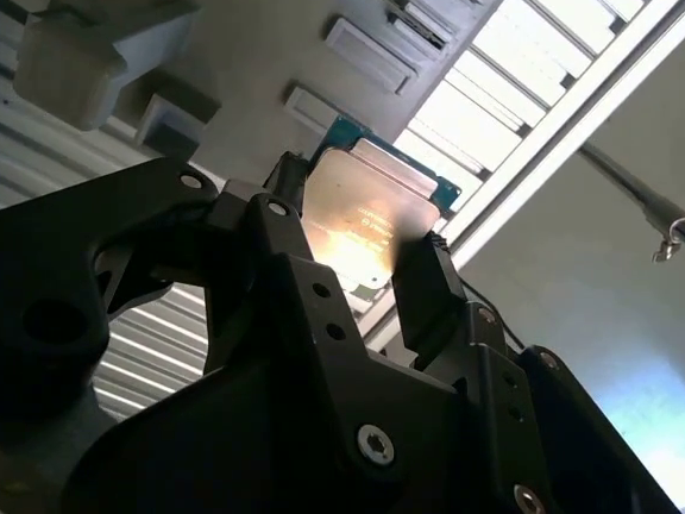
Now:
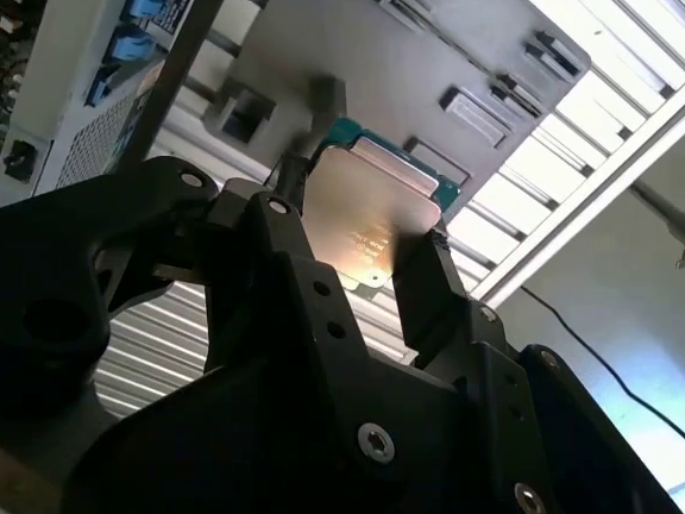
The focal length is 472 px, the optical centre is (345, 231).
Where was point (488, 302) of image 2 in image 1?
hidden
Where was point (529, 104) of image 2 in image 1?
[430, 30]
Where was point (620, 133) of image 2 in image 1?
[562, 82]
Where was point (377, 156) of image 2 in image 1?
moved
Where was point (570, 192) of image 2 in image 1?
[504, 157]
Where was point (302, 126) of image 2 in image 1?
[157, 67]
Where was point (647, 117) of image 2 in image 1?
[593, 58]
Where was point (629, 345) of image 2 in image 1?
[628, 357]
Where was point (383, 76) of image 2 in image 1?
[248, 0]
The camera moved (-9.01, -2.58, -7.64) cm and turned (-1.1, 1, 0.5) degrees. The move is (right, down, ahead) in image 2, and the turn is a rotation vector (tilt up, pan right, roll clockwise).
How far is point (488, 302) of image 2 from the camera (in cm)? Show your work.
In image 1: hidden, so can't triangulate
Depth ≈ 47.3 cm
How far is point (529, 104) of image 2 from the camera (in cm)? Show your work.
In image 1: (430, 30)
Lens distortion: small
Corrected for the turn = (430, 30) rotated by (1.1, -1, -0.5) degrees = (420, 19)
Shift in x = 420 − 529 = -109 px
Pixels from centre = 420 − 345 = 75 px
Depth = (focal length × move right − pixels from centre × move ahead) / shift = (472 × (-9.01) − 75 × (-7.64)) / (-109) = (-4252.72 − (-573)) / (-109) = -3679.72 / (-109) = 33.8 cm
